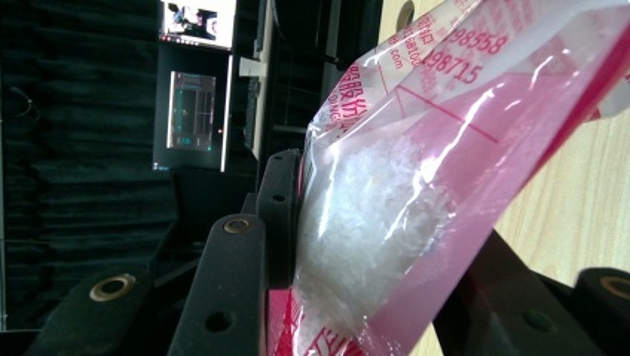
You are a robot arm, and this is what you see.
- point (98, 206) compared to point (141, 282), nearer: point (141, 282)
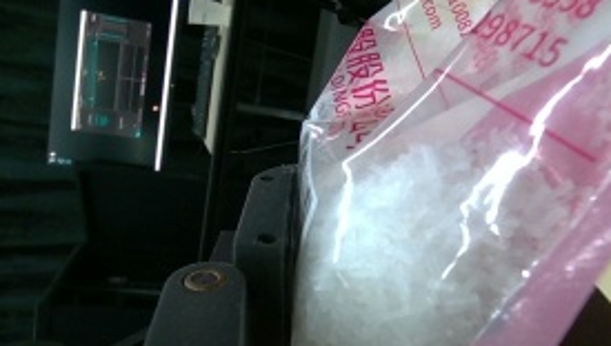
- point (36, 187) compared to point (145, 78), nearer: point (145, 78)
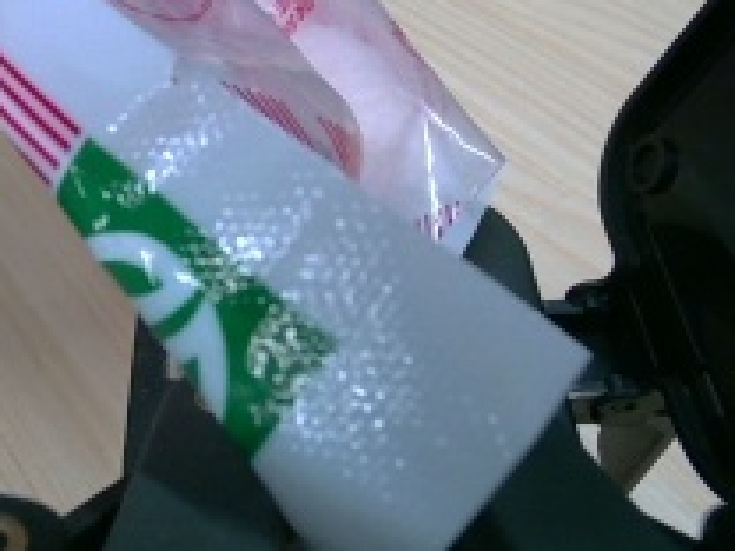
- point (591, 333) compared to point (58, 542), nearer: point (58, 542)
